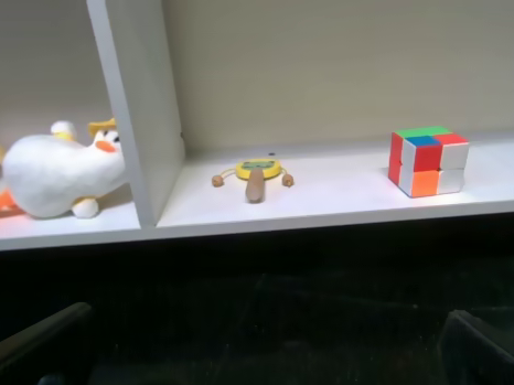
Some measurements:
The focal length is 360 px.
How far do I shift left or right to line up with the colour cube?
Right: 134 millimetres.
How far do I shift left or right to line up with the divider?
Left: 111 millimetres.
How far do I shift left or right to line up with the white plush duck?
Left: 181 millimetres.
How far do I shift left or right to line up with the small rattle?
Left: 22 millimetres.
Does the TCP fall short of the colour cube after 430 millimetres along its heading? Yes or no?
No.
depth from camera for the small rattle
386 millimetres.
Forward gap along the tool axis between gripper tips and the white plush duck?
205 millimetres.
